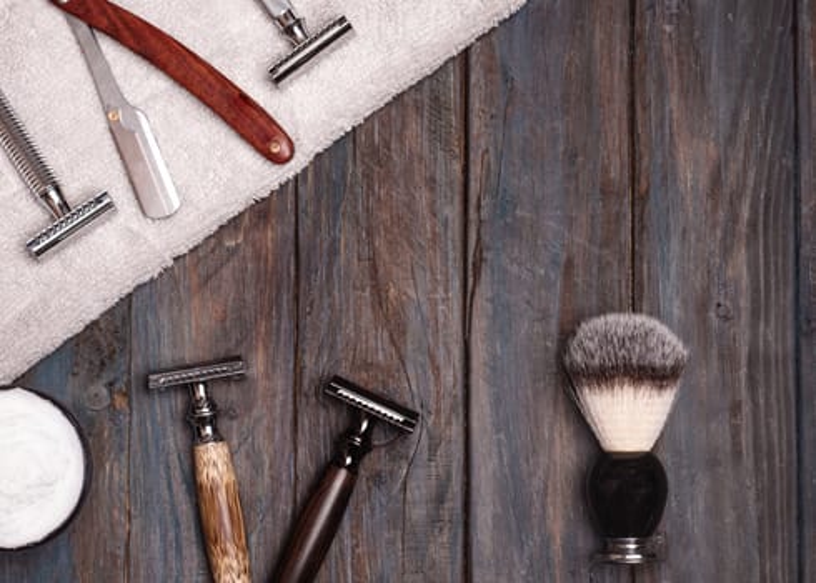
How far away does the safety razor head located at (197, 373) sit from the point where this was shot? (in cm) 76.1
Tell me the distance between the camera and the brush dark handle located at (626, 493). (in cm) 75.3
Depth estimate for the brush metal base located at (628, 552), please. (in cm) 75.6
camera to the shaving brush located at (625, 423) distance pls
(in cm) 75.1
